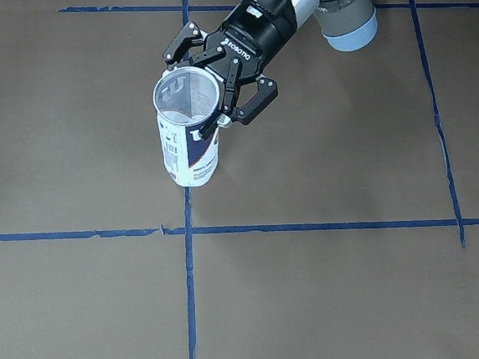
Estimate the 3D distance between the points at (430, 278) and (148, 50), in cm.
56.4
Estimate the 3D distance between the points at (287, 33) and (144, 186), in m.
0.318
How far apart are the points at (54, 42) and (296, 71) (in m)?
0.403
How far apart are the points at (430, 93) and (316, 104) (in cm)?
19.5
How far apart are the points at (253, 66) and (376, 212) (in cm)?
31.6
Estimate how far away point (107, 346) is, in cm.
76.7
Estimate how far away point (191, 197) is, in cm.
85.3
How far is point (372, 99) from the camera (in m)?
0.940
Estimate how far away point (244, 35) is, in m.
0.671
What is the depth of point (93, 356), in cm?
75.9
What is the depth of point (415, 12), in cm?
101.4
